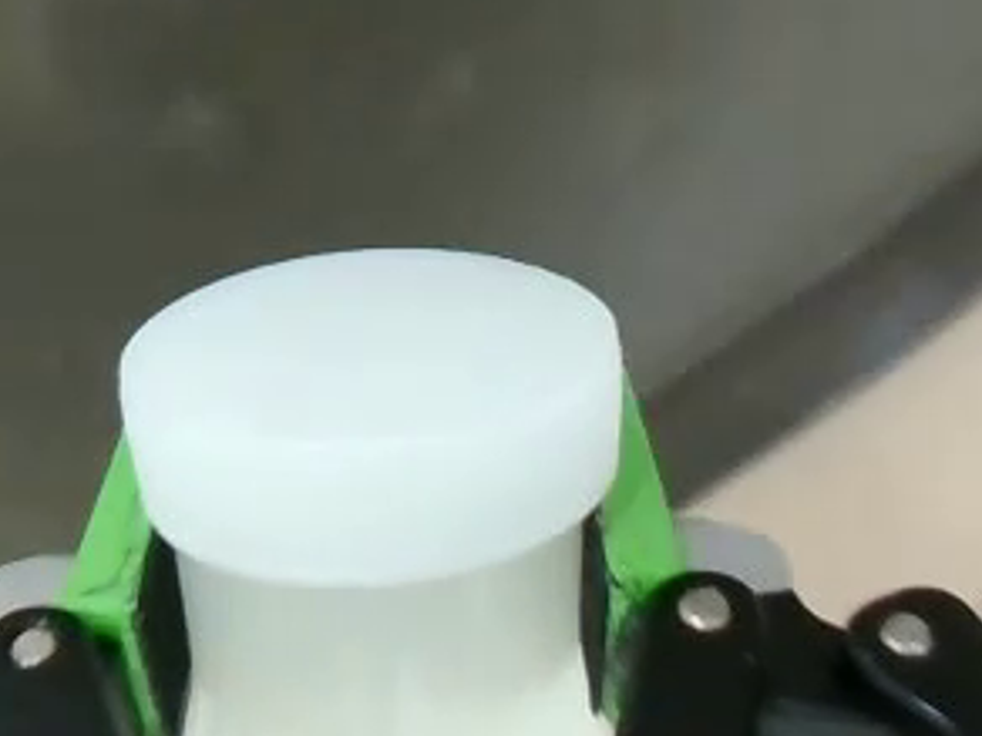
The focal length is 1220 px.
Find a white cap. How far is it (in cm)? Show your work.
Position in the image: (344, 418)
Endpoints: (126, 430), (620, 405)
Span in pixels = sqrt((620 - 126)**2 + (430 - 405)**2) = 495 px
Real span ~ 4.9 cm
Depth = focal length * real span / span in pixels = 1220 * 4.9 / 495 = 12.1 cm
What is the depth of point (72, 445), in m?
0.31
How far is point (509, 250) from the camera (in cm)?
28.6
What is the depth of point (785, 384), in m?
0.28
